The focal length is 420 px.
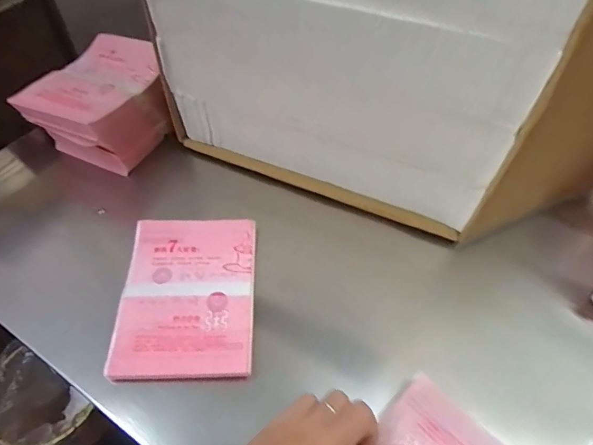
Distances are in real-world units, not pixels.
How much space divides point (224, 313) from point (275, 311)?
0.410m

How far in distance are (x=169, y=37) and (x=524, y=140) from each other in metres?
0.349

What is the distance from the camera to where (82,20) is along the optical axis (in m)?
0.754

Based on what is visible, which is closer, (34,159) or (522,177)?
(522,177)

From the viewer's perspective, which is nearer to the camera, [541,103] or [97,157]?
[541,103]

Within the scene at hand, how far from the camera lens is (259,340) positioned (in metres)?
0.875

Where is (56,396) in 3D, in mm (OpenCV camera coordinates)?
(-532, 384, 884)

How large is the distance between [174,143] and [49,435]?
1.904 feet

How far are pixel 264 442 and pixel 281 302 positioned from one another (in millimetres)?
459

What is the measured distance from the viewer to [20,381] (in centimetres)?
79.1

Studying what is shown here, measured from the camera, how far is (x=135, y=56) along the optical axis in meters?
0.511

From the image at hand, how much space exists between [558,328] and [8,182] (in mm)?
647

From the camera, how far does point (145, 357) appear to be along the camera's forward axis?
13.94 inches

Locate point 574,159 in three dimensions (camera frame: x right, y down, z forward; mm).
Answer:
(261, -59, 410)

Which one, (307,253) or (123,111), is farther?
(307,253)

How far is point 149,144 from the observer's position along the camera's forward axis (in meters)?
0.523

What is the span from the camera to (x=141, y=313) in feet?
1.229

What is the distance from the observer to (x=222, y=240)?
429 mm

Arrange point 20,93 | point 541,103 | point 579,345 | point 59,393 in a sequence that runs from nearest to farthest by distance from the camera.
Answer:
1. point 541,103
2. point 579,345
3. point 20,93
4. point 59,393

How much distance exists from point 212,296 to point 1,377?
0.673 meters

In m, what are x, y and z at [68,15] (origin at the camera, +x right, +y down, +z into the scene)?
(-0.407, -0.368, 0.715)

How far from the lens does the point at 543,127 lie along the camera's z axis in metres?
0.336

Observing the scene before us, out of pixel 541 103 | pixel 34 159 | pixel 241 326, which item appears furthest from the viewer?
pixel 34 159
